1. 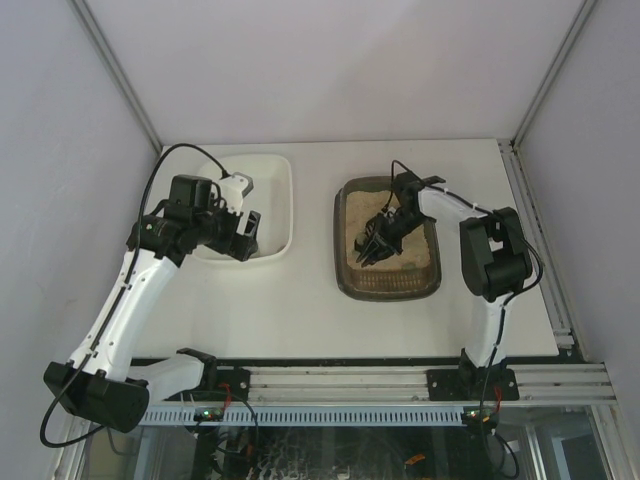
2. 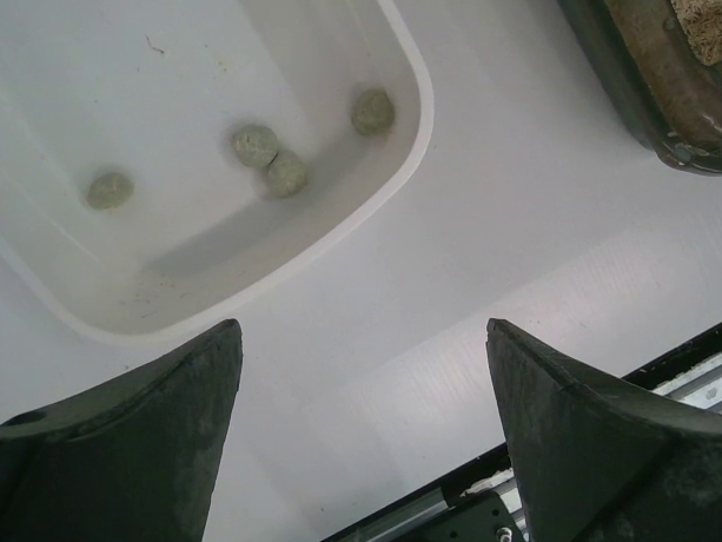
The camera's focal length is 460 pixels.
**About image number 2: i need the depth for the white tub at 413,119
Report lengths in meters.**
0.281 m.

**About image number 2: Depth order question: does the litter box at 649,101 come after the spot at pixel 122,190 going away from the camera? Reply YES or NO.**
NO.

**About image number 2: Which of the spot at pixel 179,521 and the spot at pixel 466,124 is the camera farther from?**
The spot at pixel 466,124.

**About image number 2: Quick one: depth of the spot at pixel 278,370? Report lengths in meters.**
0.372 m.

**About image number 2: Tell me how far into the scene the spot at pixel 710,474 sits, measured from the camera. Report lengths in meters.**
0.052 m.

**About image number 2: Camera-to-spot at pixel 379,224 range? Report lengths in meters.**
0.356 m.

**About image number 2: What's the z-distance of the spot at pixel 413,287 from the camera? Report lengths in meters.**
0.364 m.

